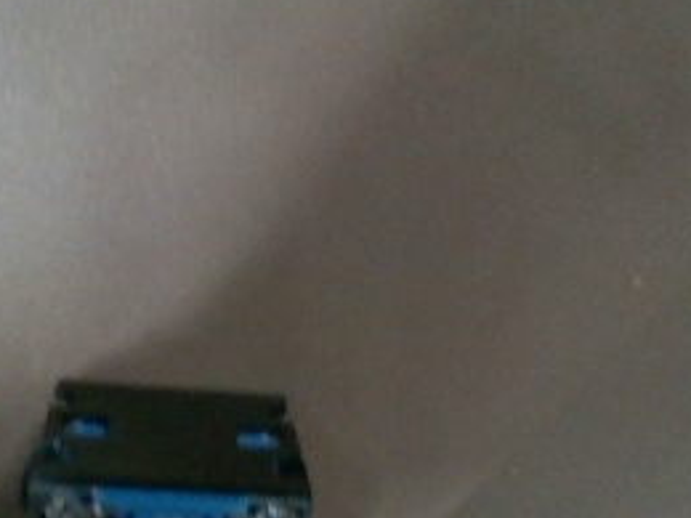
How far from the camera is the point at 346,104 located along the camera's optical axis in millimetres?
132

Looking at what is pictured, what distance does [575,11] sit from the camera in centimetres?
13.3

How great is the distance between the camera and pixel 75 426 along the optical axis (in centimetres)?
12.7

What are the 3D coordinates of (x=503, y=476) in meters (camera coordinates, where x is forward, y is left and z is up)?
(0.152, -0.023, -0.032)

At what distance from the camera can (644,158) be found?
0.140 m

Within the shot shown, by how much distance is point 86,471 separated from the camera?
11.7 cm

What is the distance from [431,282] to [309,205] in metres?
0.020

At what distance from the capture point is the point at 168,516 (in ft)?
0.382

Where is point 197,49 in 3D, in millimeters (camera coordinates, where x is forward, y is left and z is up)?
(128, 19, 26)

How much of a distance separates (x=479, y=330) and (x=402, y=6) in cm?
4.6

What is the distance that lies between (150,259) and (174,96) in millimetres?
22

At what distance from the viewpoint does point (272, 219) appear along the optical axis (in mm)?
136

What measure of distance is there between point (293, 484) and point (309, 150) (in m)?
0.043

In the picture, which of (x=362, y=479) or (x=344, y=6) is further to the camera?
(x=362, y=479)

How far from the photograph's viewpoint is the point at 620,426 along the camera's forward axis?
0.152 meters

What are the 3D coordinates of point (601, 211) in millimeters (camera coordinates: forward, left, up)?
(142, -35, 6)

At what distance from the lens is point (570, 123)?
5.41 inches

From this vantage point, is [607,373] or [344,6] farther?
[607,373]
